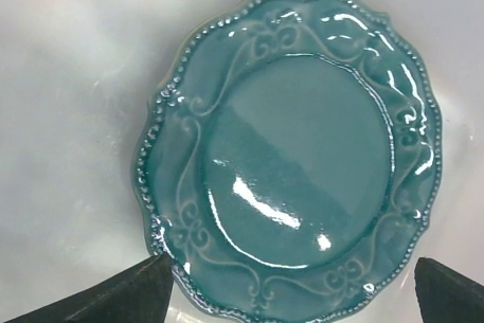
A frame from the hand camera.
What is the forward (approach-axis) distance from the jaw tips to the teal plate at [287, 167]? The teal plate at [287, 167] is 10.6 centimeters ahead.
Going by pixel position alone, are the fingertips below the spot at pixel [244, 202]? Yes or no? Yes.
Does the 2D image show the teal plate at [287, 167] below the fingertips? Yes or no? No.
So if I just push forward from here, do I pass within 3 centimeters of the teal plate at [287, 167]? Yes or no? No
